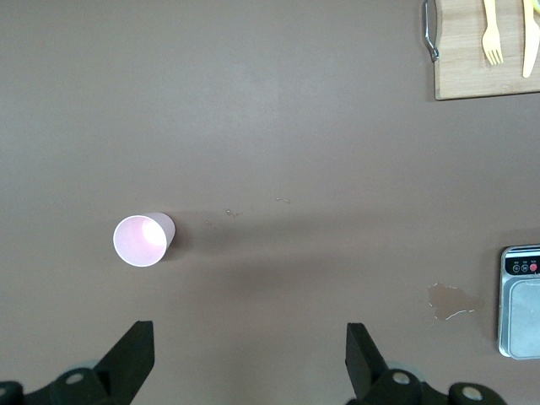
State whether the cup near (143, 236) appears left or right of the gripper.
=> left
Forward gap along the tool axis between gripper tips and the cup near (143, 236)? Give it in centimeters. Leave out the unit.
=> 36.4
